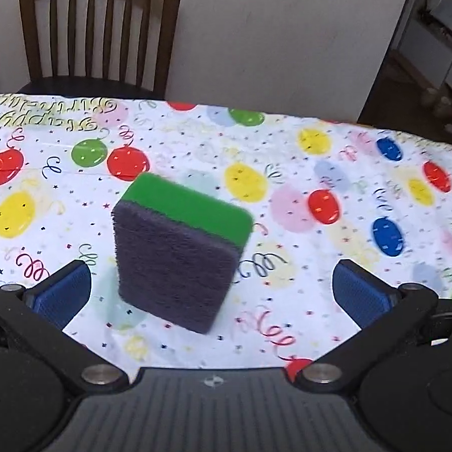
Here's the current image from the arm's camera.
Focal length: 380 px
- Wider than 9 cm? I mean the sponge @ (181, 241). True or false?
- false
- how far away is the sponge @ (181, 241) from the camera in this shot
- 17.8 cm
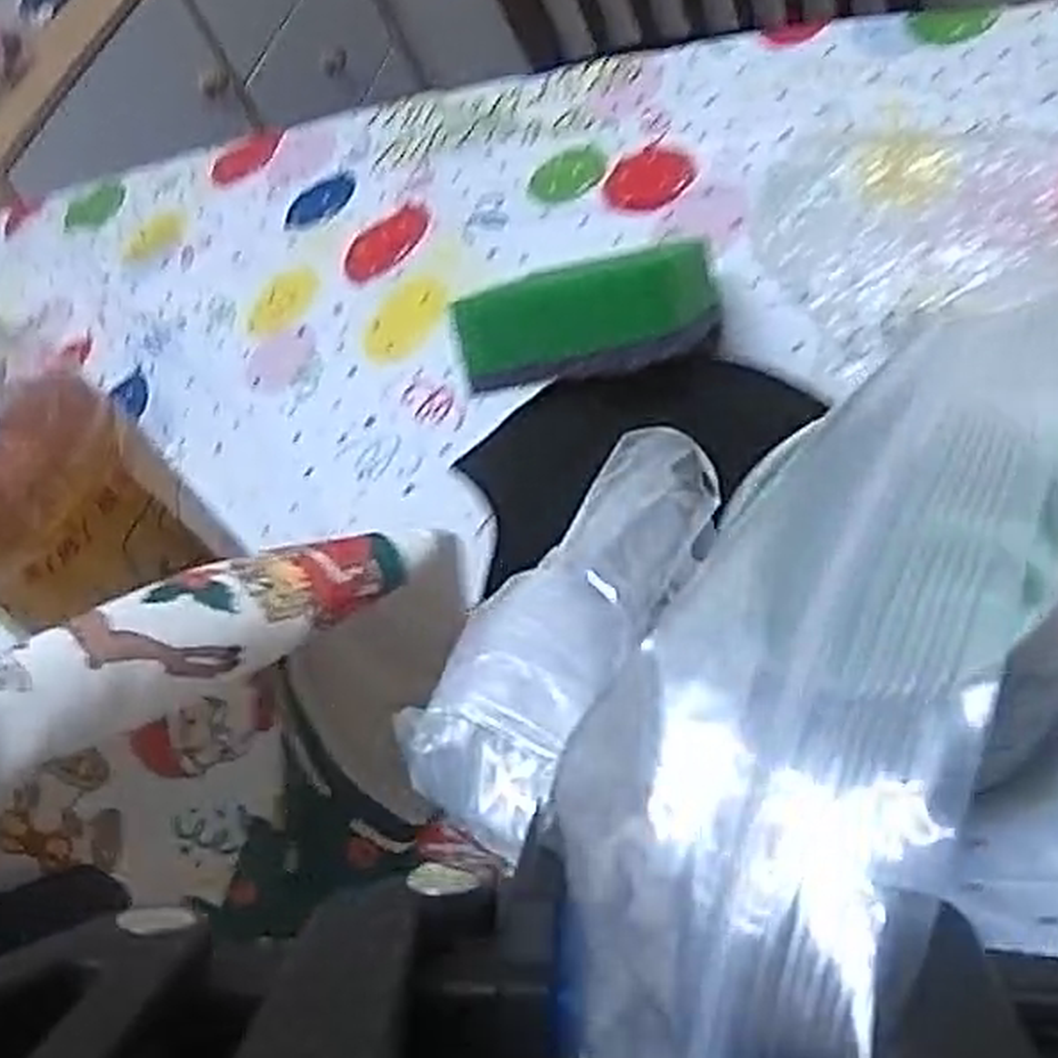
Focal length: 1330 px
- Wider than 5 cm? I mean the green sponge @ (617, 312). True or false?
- false
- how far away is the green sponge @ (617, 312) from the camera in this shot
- 38.4 cm
